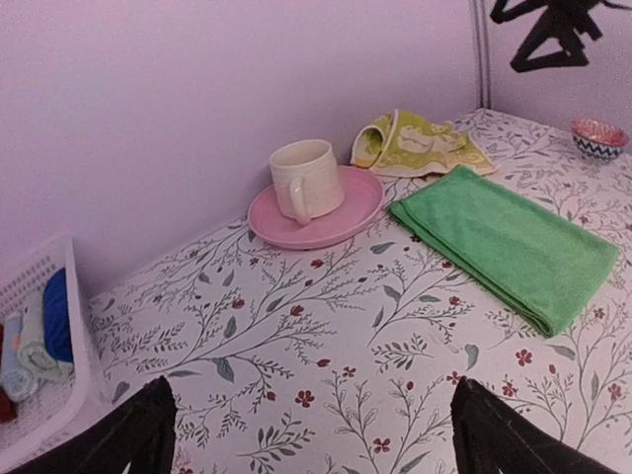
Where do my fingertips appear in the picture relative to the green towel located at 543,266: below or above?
below
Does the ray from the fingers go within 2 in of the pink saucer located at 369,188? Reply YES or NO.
NO
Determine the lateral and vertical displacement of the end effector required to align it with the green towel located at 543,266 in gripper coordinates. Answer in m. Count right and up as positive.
(0.24, -0.07)
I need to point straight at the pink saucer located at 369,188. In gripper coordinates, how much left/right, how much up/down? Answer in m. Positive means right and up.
(0.08, -0.07)
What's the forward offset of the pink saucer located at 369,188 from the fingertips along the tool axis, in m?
0.41
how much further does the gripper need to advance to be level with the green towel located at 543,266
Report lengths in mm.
191
